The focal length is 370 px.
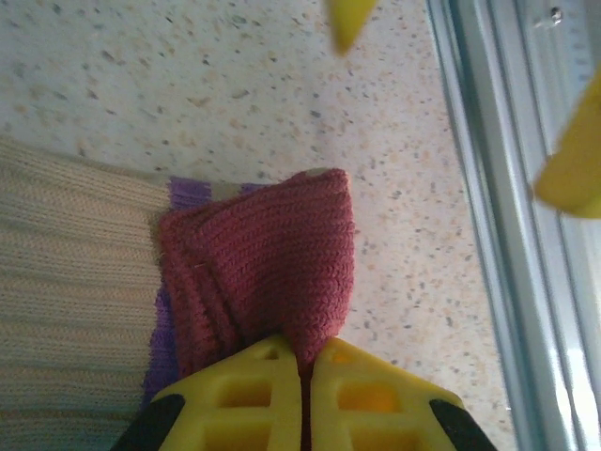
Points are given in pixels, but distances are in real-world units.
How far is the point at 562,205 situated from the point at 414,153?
106 mm

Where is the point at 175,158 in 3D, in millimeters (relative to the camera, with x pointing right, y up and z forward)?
(-38, 20, 111)

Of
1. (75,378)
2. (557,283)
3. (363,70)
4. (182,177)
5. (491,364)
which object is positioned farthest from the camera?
(557,283)

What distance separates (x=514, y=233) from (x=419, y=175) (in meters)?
0.086

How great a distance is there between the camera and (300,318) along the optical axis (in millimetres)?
83

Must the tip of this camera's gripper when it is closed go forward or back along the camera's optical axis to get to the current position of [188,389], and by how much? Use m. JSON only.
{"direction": "back", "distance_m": 0.027}

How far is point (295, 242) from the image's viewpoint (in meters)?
0.090

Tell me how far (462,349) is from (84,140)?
17.3cm

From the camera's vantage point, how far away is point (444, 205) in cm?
17.2

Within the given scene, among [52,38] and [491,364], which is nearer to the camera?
[52,38]

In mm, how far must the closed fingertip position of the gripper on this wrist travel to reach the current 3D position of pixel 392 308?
68

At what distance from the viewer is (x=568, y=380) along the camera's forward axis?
21.4 centimetres

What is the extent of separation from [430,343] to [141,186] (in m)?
0.133

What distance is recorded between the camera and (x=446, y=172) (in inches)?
6.89

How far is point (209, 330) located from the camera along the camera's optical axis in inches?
3.61

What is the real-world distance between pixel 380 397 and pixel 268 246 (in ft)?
0.139

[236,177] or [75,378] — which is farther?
[236,177]

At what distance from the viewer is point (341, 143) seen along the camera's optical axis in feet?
0.472

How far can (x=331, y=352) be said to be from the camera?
0.081 meters

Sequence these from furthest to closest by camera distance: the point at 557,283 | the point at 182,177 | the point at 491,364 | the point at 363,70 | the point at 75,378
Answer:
the point at 557,283 > the point at 491,364 > the point at 363,70 > the point at 182,177 > the point at 75,378

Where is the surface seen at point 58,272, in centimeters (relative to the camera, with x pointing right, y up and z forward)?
(-6.0, -1.2, 9.0)

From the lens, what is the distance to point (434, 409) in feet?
0.195

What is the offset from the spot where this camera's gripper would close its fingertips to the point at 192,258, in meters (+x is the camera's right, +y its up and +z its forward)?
(-0.029, 0.026, 0.001)

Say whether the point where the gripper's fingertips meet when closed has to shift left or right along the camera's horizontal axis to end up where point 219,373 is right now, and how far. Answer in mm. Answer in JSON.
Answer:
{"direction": "left", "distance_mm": 17}

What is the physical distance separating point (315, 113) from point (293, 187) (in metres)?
0.057

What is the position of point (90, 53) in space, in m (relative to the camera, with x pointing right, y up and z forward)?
(-0.059, 0.048, 0.101)
